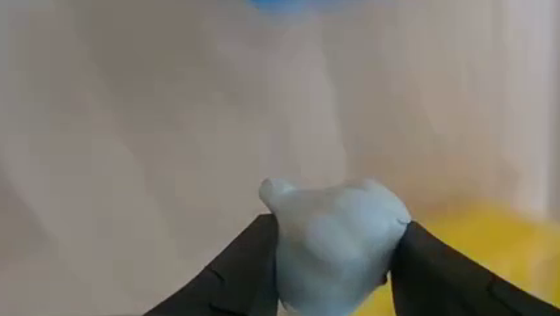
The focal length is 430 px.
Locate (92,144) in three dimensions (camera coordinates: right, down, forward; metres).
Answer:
(-0.076, -0.005, 0.178)

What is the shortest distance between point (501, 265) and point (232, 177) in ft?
0.442

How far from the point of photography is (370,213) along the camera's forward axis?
0.095 meters

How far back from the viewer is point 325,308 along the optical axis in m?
0.094

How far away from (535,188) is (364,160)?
132mm

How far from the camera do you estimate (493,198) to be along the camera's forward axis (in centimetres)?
25.9

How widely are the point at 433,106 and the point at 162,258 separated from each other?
0.157m

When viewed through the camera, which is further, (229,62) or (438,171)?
(438,171)

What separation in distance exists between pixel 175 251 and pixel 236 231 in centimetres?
3.0

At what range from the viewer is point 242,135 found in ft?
0.642

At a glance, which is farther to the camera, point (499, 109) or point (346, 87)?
point (499, 109)

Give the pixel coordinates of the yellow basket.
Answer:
[497, 266]

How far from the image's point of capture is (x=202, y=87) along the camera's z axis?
183mm

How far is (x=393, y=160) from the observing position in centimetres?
22.6

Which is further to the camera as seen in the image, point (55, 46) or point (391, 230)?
point (55, 46)

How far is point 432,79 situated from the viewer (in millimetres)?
215

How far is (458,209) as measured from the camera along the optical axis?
9.94 inches

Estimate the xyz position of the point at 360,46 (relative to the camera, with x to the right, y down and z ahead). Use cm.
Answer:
(3.8, -5.2, 19.7)

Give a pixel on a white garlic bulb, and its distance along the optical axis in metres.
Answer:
(334, 253), 0.090 metres
